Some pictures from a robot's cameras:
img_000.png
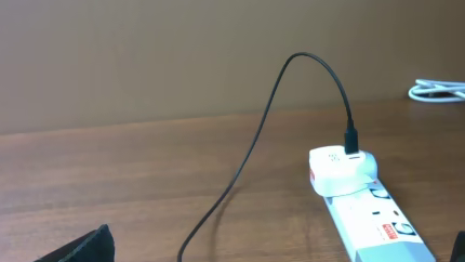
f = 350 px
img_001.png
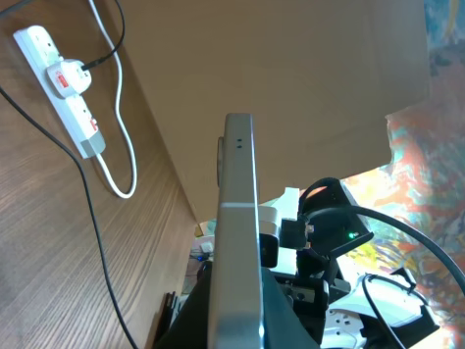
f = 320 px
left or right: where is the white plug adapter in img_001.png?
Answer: left
